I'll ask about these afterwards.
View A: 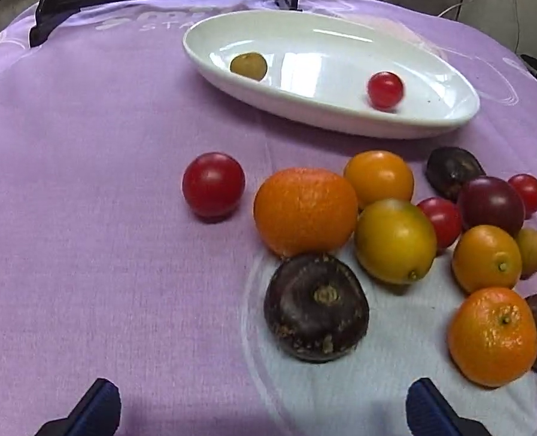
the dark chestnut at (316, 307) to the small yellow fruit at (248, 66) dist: 0.19 m
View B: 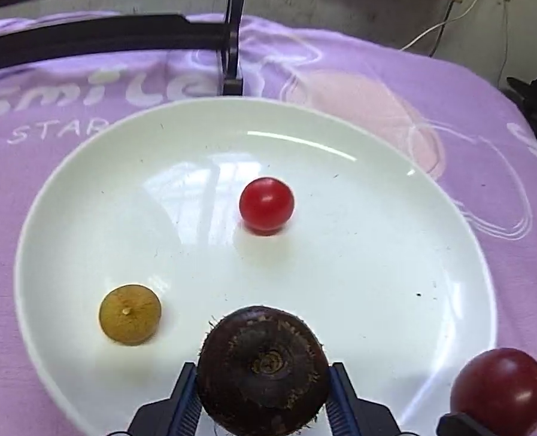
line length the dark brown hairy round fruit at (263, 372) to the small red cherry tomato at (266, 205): 0.11 m
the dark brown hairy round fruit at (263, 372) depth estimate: 0.10 m
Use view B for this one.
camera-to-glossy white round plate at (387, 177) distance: 0.25 m
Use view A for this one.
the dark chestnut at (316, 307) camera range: 0.13 m
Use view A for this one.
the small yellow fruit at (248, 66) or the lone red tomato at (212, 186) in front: the lone red tomato
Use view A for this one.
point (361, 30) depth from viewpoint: 0.38 m
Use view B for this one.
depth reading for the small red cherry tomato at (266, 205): 0.20 m
